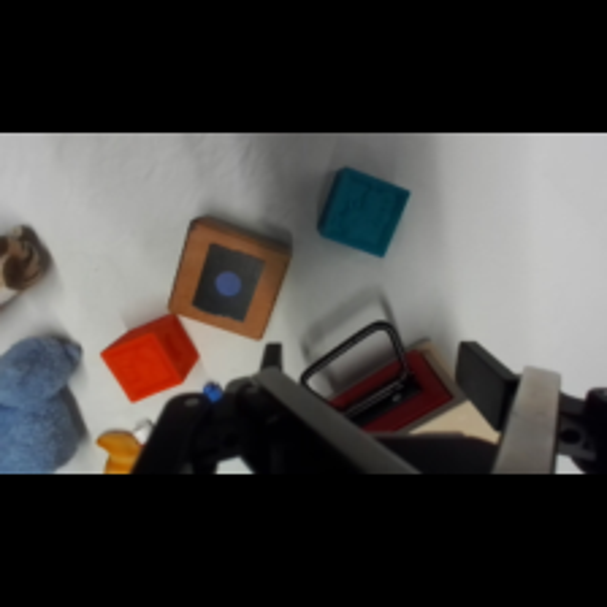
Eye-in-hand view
**Give me the width of the blue cube at (x=364, y=212), please.**
Roughly 5.8 cm.

**How wide should I open the fingers to get around the wooden block at (x=231, y=280)?**
Somewhere near 8.5 cm.

**Let me check the distance from the wooden block at (x=231, y=280) to the blue cube at (x=364, y=212).**
I'd say 12.3 cm.

